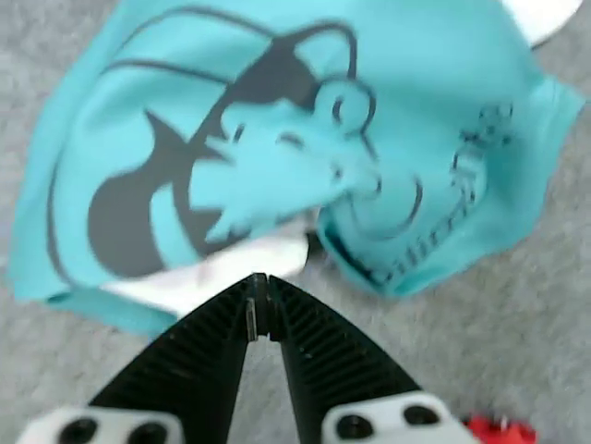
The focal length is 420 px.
Input: depth from camera for the point at (x=326, y=395)
Output: 8.2 cm.
Input: depth from camera for the point at (x=57, y=16)
Output: 18.2 cm.
Input: depth from camera for the point at (x=575, y=348)
Output: 23.2 cm.
Input: depth from camera for the point at (x=216, y=417)
Output: 8.6 cm.
